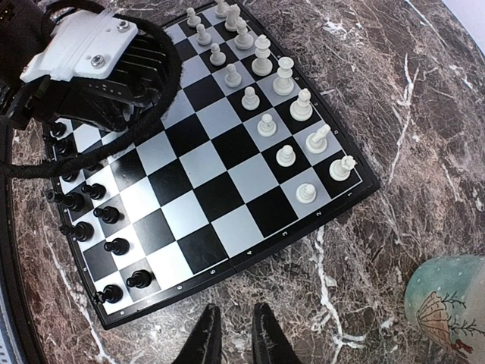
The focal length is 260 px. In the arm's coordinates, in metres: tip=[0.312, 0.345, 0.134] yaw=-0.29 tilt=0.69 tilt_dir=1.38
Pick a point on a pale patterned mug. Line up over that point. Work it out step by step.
Pale patterned mug: at (447, 304)
Where the gripper would land: (248, 277)
Gap right in the image ≈ 0.141 m
Gap up in the image ≈ -0.024 m
Image right, in the arm's axes = (cos(yaw), sin(yaw)) = (cos(-0.29), sin(-0.29)) = (0.958, -0.286)
Image up, in the arm's axes = (-sin(yaw), cos(yaw)) = (0.286, 0.958)
Move = gap right × image right + gap up × image up = 0.141 × (0.958, -0.286) + (-0.024) × (0.286, 0.958) = (0.128, -0.063) m
Goal = tip + move = (0.312, 0.345) + (0.128, -0.063) = (0.440, 0.282) m
Length of the move = √(0.128² + (-0.063)²) = 0.143 m
Lined up before moving (within 0.02 m)? 0.143 ≥ 0.02, so no
